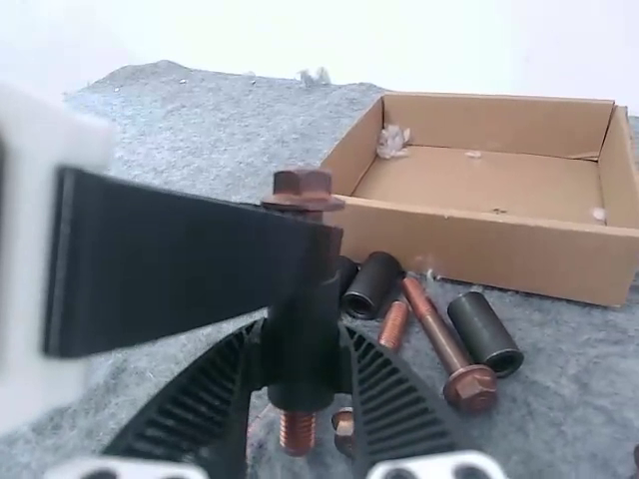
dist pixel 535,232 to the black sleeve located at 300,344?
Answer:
12.5 cm
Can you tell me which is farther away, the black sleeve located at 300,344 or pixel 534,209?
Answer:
pixel 534,209
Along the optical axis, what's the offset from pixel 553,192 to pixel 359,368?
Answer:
-17.5 cm
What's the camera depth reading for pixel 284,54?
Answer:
52.0 cm
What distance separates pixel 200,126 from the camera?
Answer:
44.4 cm
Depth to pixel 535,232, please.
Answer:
18.9 cm
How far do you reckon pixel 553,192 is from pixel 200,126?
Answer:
32.4 cm
